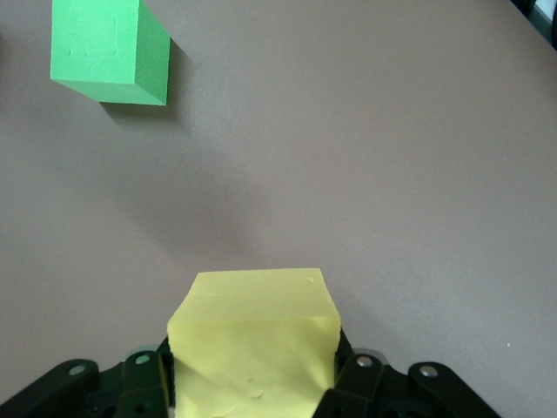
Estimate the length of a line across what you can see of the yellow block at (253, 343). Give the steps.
Physical size ≈ 6.2 cm
Edges: (170, 343), (338, 343)
Apparent size = 338 − 170 = 168 px
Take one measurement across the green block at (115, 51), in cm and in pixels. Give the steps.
Physical size ≈ 8.6 cm
Edges: (52, 49), (169, 53)
Apparent size = √((169 − 52)² + (53 − 49)²) = 117 px
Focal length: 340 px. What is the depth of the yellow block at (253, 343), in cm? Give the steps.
Depth = focal length × physical size / apparent size = 340 × 6.2 / 168 = 12.5 cm
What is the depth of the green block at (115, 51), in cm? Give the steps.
Depth = focal length × physical size / apparent size = 340 × 8.6 / 117 = 25.0 cm
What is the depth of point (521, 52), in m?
0.287
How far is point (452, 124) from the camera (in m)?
0.291
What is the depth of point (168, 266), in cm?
30.3
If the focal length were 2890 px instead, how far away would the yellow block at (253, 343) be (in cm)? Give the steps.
Depth = focal length × physical size / apparent size = 2890 × 6.2 / 168 = 106.7 cm
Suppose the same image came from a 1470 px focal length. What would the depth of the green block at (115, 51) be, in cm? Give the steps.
Depth = focal length × physical size / apparent size = 1470 × 8.6 / 117 = 108.1 cm
